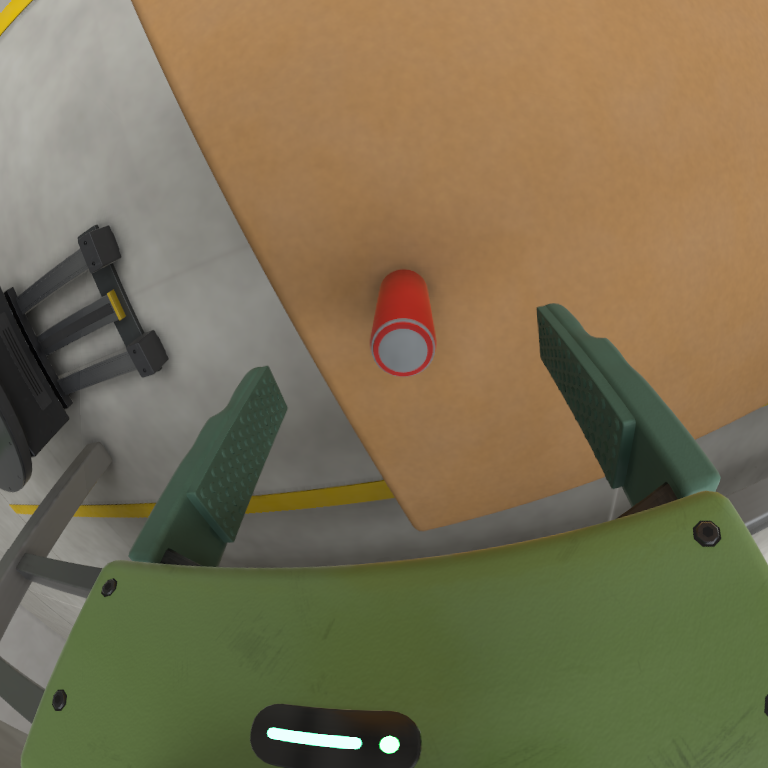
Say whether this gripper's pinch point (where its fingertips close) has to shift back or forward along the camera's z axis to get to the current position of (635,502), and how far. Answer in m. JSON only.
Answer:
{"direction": "back", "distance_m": 0.071}

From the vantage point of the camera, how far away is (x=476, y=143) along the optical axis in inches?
6.81

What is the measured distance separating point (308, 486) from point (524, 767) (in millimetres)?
880

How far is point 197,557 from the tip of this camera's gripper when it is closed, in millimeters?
98

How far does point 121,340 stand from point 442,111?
77.4cm

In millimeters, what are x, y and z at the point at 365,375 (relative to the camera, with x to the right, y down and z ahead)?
(-12, -6, 251)

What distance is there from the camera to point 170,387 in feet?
2.401

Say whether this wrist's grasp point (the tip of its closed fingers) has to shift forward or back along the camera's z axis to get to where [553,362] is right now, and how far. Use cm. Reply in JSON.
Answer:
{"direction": "back", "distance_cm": 2.5}

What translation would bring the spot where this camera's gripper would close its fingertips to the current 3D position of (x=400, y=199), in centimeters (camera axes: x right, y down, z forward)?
(0.2, -9.0, 4.6)

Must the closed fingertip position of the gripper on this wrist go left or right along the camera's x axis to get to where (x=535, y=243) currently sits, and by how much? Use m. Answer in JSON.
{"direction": "right", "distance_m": 0.079}

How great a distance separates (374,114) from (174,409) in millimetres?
773

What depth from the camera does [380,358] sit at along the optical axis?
158mm

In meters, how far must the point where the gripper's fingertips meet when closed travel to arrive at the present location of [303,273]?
0.105

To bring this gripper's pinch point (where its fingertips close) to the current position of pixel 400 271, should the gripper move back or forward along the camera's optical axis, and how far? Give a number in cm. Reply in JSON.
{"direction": "forward", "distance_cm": 6.3}

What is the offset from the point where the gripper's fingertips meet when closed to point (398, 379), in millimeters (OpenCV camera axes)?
(2, 6, 106)

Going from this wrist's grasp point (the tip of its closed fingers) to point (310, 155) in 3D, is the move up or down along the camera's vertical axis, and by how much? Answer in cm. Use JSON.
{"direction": "up", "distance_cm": 11.4}

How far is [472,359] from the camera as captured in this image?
0.241 meters

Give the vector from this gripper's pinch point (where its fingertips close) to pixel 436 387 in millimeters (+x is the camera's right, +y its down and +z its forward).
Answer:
(27, 11, 108)

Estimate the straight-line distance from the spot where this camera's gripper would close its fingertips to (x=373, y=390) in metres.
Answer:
0.113

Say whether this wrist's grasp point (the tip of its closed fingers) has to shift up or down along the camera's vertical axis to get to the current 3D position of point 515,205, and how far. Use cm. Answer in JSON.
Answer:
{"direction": "up", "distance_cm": 8.9}
